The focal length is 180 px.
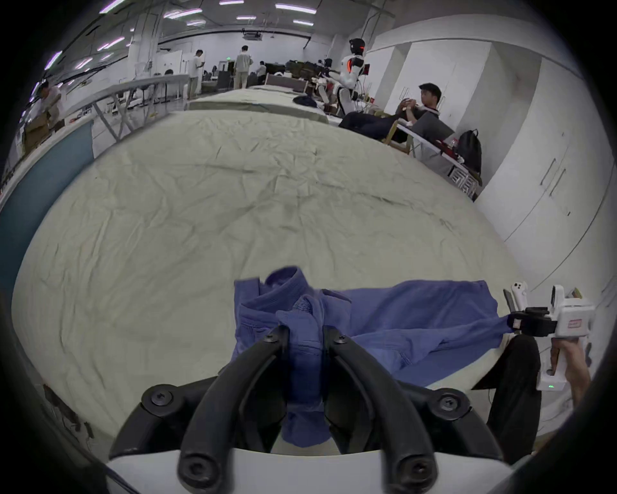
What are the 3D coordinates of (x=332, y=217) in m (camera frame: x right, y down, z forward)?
(0.044, -0.055, 0.327)

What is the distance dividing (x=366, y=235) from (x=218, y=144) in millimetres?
449

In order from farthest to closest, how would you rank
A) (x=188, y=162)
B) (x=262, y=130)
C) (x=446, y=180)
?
(x=446, y=180)
(x=262, y=130)
(x=188, y=162)

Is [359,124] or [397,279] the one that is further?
[359,124]

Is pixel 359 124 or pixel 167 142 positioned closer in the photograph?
pixel 167 142

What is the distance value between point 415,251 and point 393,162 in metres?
0.576

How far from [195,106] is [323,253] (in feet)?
5.118

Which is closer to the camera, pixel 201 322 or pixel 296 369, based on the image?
pixel 296 369

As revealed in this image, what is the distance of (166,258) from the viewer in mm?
191

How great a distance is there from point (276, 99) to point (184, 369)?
6.296ft

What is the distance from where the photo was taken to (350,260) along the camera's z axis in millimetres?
273

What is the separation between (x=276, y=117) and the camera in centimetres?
73.1

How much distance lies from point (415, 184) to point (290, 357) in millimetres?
747

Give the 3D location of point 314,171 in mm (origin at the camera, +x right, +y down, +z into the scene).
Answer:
(14, -186, 424)

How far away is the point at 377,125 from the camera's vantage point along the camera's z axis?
1.331m

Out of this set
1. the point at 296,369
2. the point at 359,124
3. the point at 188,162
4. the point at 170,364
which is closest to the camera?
the point at 296,369

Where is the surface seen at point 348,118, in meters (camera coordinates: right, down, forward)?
(0.428, -1.389, 1.623)

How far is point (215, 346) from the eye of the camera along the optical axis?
0.152m

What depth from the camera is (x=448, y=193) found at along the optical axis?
74.6 cm

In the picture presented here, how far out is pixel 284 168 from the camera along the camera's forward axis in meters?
0.396

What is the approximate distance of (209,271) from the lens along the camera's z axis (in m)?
0.201

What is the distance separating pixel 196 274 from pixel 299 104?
174.5 centimetres

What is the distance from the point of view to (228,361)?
14.7cm
